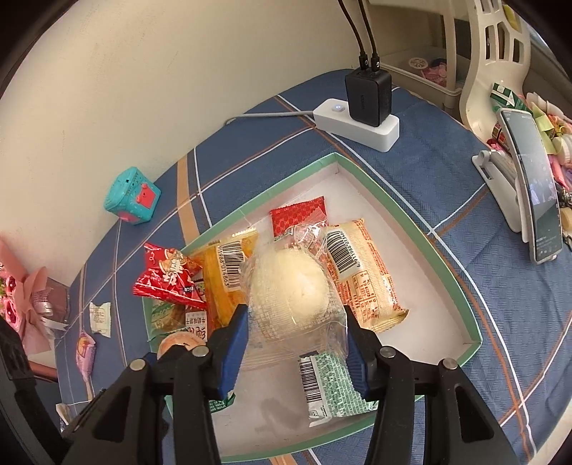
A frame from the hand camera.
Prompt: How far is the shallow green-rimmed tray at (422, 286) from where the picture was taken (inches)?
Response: about 6.6 inches

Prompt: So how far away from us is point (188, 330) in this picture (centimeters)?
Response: about 19.6 centimeters

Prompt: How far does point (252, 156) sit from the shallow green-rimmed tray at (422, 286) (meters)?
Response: about 0.278 meters

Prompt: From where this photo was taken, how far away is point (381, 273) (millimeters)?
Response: about 146 millimeters

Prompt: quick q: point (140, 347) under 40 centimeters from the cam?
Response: yes

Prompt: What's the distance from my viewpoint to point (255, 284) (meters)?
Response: about 0.109 meters

